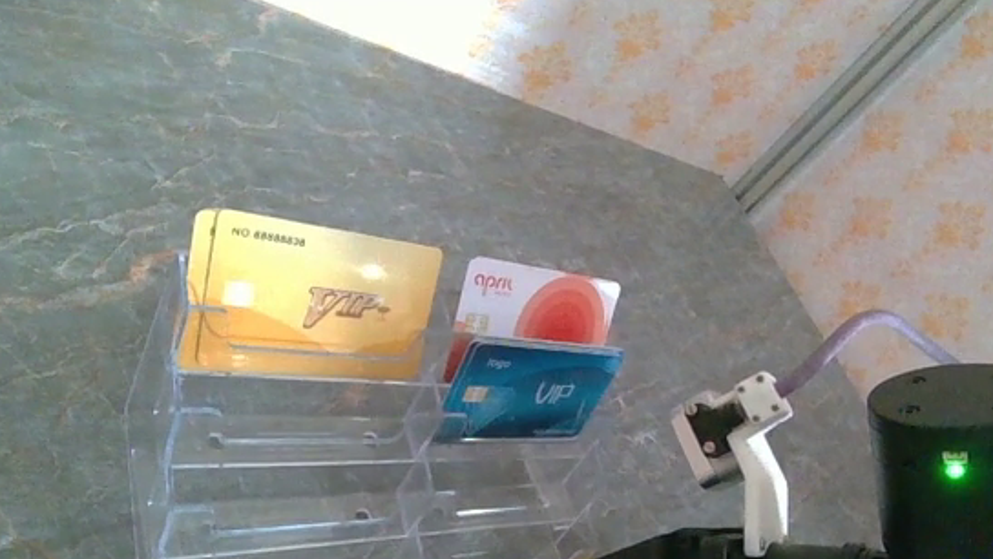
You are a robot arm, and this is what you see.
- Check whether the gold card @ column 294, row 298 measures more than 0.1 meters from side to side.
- No
